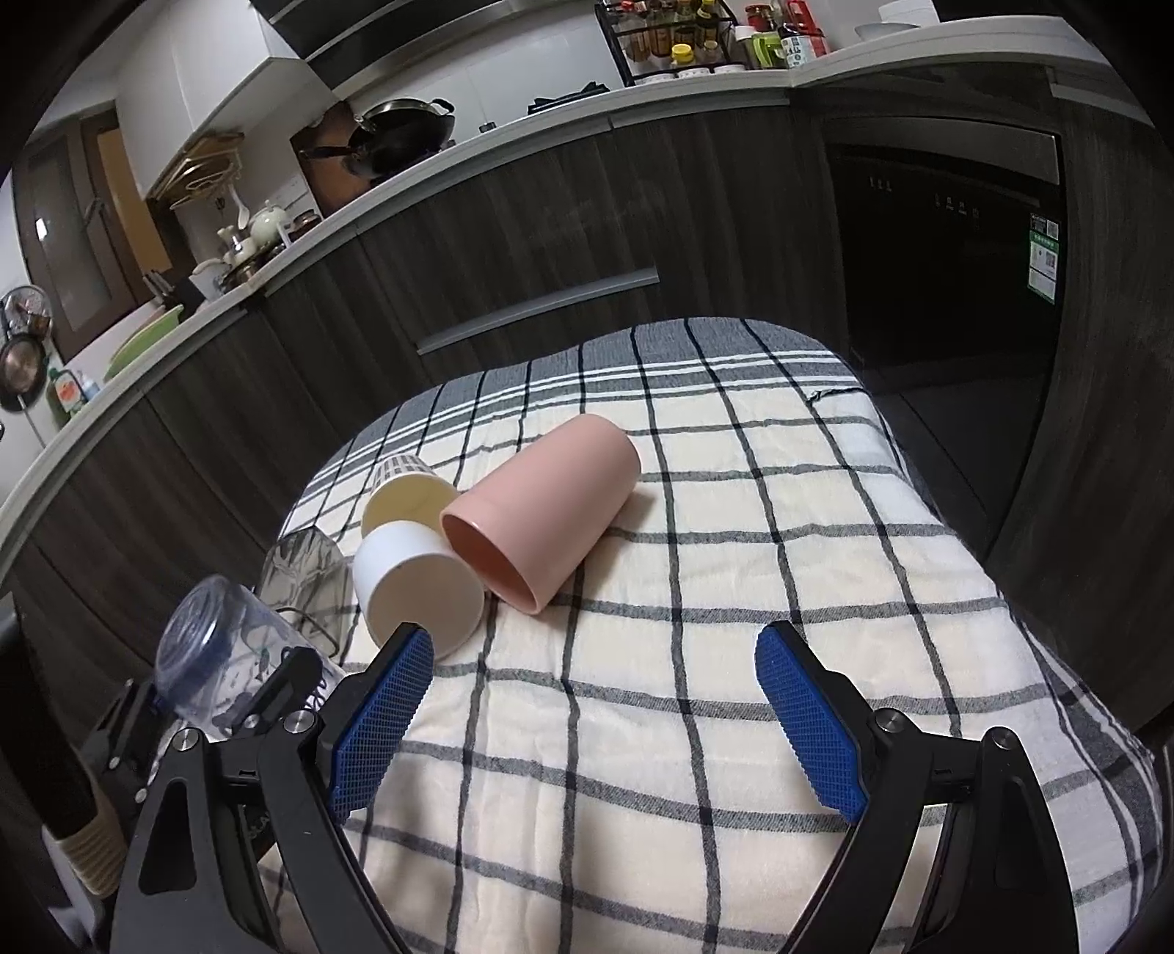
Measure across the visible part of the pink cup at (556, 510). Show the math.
Real size ~ 6.4 cm
Endpoints: (509, 459), (591, 548)
Size in pixels = sqrt((591 - 509)**2 + (548 - 459)**2) = 121 px
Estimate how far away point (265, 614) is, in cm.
14.4
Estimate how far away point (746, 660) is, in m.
0.188
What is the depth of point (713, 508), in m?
0.261
